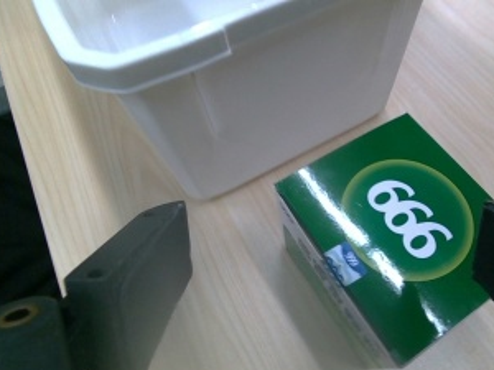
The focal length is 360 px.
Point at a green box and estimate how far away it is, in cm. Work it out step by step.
Position in the image: (382, 203)
Edges: (336, 152), (457, 321)
Size in pixels = √((457 - 336)² + (321 - 152)²) = 208 px
True size ≈ 8.3 cm
Depth = focal length · true size / size in pixels = 360 · 8.3 / 208 = 14.4 cm
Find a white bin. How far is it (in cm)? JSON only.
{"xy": [244, 78], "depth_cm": 15.4}
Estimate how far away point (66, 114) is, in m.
0.271
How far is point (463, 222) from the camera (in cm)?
14.5
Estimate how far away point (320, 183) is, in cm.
15.4
